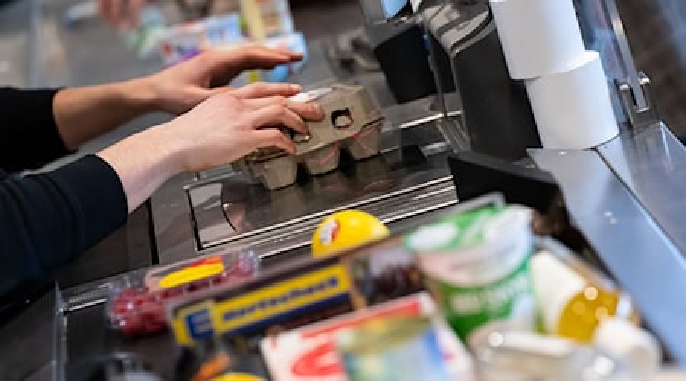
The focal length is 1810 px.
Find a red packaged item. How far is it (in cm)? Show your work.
Position in the image: (173, 285)
Edge pixels: (107, 317), (256, 255)
Span in the image = sqrt((256 - 107)**2 + (317 - 255)**2) = 161 px
Actual span ~ 14.0 cm
Distance from the camera = focal length * actual span / span in the image = 1810 * 14.0 / 161 = 157.4 cm
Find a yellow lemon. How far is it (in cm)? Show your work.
Position in the image: (346, 232)
Edge pixels: (313, 240), (383, 223)
Span in the image = sqrt((383 - 313)**2 + (240 - 223)**2) = 72 px
Actual span ~ 6.1 cm
Distance from the camera = focal length * actual span / span in the image = 1810 * 6.1 / 72 = 153.3 cm
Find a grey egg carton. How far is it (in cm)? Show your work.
Position in the image: (322, 139)
Edge pixels: (253, 179), (374, 105)
Span in the image = sqrt((374 - 253)**2 + (179 - 105)**2) = 142 px
Actual span ~ 14.4 cm
Distance from the camera = focal length * actual span / span in the image = 1810 * 14.4 / 142 = 183.5 cm
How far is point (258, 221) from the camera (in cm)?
178.9
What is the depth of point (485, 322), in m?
1.340
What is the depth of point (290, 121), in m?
1.828
